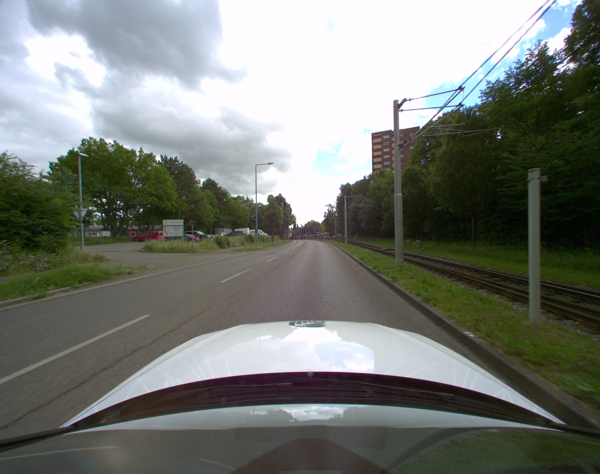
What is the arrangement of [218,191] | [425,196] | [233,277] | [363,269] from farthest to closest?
[218,191]
[425,196]
[363,269]
[233,277]

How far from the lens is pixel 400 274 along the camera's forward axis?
7518 millimetres

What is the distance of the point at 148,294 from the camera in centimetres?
602

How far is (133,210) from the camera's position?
38.1 m

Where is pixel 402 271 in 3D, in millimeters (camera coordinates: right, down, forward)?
(3478, 1262, 7951)

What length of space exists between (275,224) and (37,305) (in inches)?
1292

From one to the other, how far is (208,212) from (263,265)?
148 ft

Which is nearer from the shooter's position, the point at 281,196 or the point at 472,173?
the point at 472,173

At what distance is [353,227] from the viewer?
67.3 meters

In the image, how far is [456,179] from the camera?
54.5 ft

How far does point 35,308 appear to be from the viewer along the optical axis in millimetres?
4957

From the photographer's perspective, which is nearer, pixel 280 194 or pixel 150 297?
pixel 150 297

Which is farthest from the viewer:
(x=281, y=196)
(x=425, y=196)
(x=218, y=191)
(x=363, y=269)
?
(x=218, y=191)

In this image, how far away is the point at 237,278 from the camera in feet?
27.1

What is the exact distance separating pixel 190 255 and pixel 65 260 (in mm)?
8389

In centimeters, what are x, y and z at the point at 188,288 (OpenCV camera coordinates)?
(-353, 159, 685)

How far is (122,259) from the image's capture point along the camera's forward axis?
15733 millimetres

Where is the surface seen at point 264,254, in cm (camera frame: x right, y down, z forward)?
(-343, 162, 1964)

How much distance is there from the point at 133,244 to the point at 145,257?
62.9 feet

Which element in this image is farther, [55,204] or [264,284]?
[55,204]

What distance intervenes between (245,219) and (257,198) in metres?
45.5

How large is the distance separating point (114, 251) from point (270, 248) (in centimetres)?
1567

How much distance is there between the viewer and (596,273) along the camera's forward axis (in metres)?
7.79
